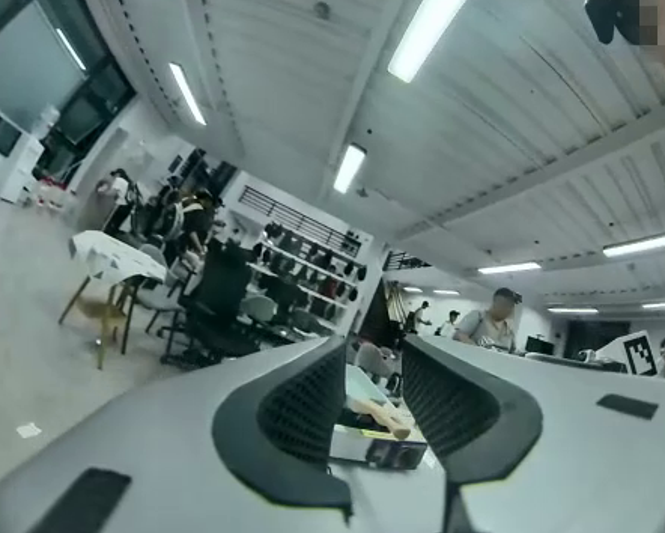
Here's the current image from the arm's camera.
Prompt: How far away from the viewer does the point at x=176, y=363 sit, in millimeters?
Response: The depth is 1964 mm.

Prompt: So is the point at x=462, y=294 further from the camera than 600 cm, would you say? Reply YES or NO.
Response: NO.

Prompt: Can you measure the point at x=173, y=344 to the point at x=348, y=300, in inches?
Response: I'd say 100.2 in.

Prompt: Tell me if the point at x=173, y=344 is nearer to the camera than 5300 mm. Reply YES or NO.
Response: YES.

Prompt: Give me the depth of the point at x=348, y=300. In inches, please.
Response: Estimated at 151.3 in.

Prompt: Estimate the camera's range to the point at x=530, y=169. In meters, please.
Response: The point at x=530, y=169 sits about 1.645 m away.

